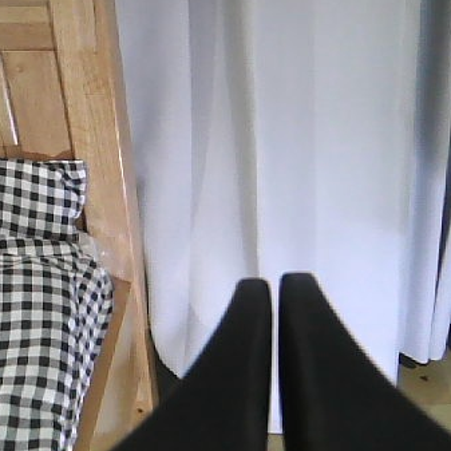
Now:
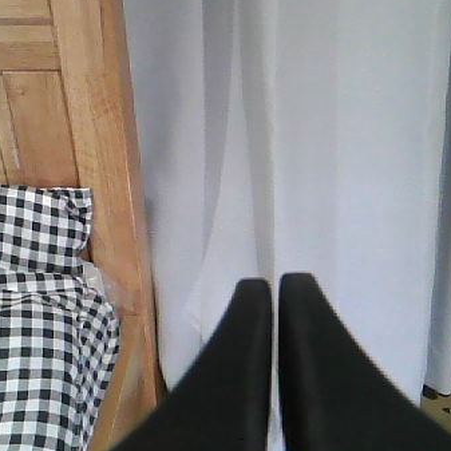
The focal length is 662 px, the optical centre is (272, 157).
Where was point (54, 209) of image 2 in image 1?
[50, 180]
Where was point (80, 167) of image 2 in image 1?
[75, 141]
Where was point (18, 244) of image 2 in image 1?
[16, 212]
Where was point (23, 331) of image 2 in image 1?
[24, 287]
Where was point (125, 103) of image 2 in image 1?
[116, 80]
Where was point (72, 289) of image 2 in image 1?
[69, 254]
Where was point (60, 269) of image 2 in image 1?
[57, 236]
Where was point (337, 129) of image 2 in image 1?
[315, 106]
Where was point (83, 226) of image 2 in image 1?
[78, 197]
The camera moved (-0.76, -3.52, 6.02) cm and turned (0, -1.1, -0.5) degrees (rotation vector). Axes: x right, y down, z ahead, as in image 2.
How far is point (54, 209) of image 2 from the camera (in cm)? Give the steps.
Same point in image 1: (50, 180)
Lens distortion: small
Corrected for the turn = (50, 180) rotated by (0, 1.1, 0.5) degrees = (64, 178)
Parallax in y = 178 − 209 = -31 px
Pixels from centre = 178 − 157 = 21 px
Depth = (focal length × move down − pixels from centre × move ahead) ÷ parallax = (662 × (-3.52) − 21 × 6.02) ÷ (-31) = (-2330.24 − 126.42) ÷ (-31) = -2456.66 ÷ (-31) = 79.2 cm
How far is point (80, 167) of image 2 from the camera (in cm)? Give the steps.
Same point in image 1: (75, 141)
Lens distortion: small
Corrected for the turn = (75, 141) rotated by (0, 1.1, 0.5) degrees = (89, 139)
Parallax in y = 139 − 167 = -28 px
Pixels from centre = 139 − 157 = -18 px
Depth = (focal length × move down − pixels from centre × move ahead) ÷ parallax = (662 × (-3.52) − (-18) × 6.02) ÷ (-28) = (-2330.24 − (-108.36)) ÷ (-28) = -2221.88 ÷ (-28) = 79.4 cm
